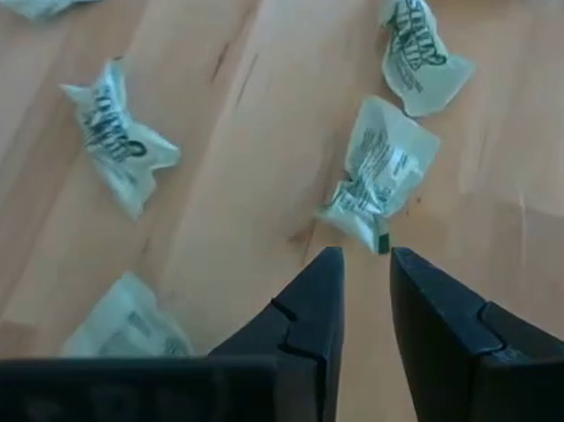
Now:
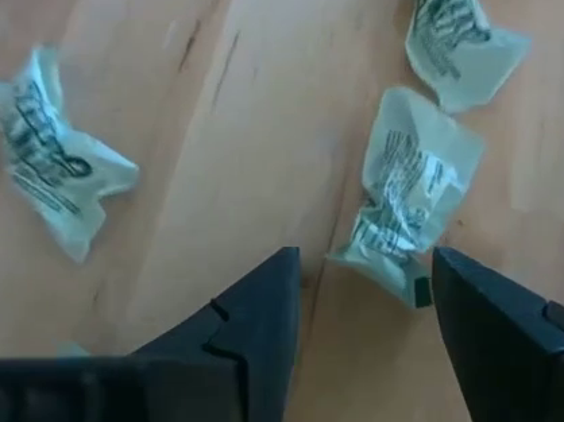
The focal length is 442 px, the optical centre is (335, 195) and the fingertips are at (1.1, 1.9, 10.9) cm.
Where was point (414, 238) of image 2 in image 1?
[381, 206]
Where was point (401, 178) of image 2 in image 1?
[373, 163]
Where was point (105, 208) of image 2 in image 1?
[156, 179]
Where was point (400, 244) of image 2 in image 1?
[368, 208]
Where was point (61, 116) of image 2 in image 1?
[125, 112]
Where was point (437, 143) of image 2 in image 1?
[402, 139]
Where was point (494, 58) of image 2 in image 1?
[448, 77]
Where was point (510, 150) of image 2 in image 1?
[460, 146]
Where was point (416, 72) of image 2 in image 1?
[389, 85]
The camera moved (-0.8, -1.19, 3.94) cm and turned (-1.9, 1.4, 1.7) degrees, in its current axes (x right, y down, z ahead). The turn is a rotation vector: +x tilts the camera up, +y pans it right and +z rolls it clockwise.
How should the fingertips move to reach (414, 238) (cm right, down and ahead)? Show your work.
Match in image 1: (381, 206)
Lens distortion: small
Without the rotation = (381, 206) rotated by (1.9, -1.4, -1.7) degrees = (370, 190)
Disparity in y = 190 − 238 = -48 px
Pixels from centre = 190 − 195 = -5 px
Depth = (focal length × move down − pixels from centre × move ahead) / disparity = (442 × (-1.19) − (-5) × 3.94) / (-48) = (-525.98 − (-19.7)) / (-48) = -506.28 / (-48) = 10.5 cm
Right of the camera = (x − centre x) × depth / focal length = (414 − 335) × 10.5 / 442 = 1.9 cm
Down from the camera = (y − centre y) × depth / focal length = (238 − 195) × 10.5 / 442 = 1.0 cm
Offset = (right, down, depth) − fingertips = (1.9, 1.0, 10.5) − (1.1, 1.9, 10.9) = (0.8, -0.9, -0.4) cm
Would closing now pinch that exact spot? yes
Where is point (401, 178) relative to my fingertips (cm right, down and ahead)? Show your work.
Match in image 1: (373, 163)
Lens distortion: small
Without the rotation = (373, 163) rotated by (1.9, -1.4, -1.7) degrees = (361, 147)
Disparity in x = 361 − 401 = -40 px
Pixels from centre = 361 − 335 = 26 px
Depth = (focal length × move right − pixels from centre × move ahead) / disparity = (442 × (-0.8) − 26 × 3.94) / (-40) = (-353.6 − 102.44) / (-40) = -456.04 / (-40) = 11.4 cm
Right of the camera = (x − centre x) × depth / focal length = (401 − 335) × 11.4 / 442 = 1.7 cm
Down from the camera = (y − centre y) × depth / focal length = (178 − 195) × 11.4 / 442 = -0.4 cm
Offset = (right, down, depth) − fingertips = (1.7, -0.4, 11.4) − (1.1, 1.9, 10.9) = (0.6, -2.3, 0.5) cm
Would closing now pinch that exact spot? no
